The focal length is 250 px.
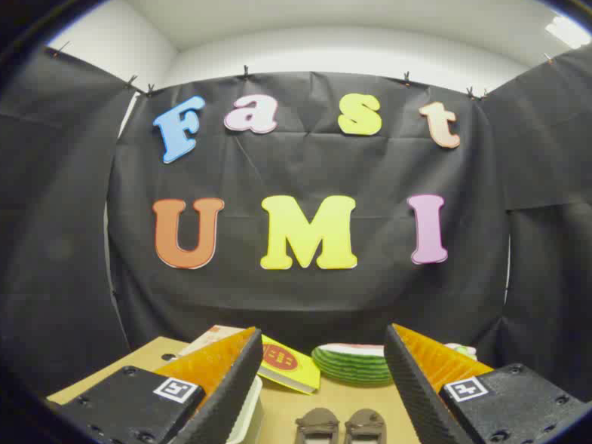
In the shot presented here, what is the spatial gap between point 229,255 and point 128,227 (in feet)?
1.741

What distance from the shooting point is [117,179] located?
97.2 centimetres

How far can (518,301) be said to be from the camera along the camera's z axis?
713 millimetres

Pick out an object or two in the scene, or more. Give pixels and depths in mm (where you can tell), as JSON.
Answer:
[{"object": "black cloth wall", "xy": [308, 295], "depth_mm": 879}, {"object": "pale storage box", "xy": [246, 427]}, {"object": "desk", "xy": [285, 416], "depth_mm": 423}, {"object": "yellow book", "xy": [289, 367], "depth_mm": 581}, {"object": "watermelon slice", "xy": [353, 363], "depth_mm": 549}]

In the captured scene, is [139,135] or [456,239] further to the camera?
[139,135]

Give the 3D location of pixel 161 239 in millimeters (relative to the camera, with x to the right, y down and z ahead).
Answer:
(-575, 74, 946)

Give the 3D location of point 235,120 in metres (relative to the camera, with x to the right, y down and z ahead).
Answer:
(-0.277, -0.518, 0.995)

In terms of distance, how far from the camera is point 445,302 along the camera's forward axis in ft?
2.763

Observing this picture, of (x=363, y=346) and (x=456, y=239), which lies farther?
(x=456, y=239)

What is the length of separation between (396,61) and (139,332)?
2065 mm

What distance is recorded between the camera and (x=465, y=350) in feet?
1.589

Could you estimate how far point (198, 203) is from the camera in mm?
958

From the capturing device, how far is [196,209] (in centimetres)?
95.5

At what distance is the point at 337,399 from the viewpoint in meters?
0.495

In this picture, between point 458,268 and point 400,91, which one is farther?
point 400,91

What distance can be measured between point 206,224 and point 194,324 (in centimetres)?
47.8

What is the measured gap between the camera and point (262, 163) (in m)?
0.965

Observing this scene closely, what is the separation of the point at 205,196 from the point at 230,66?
0.866m
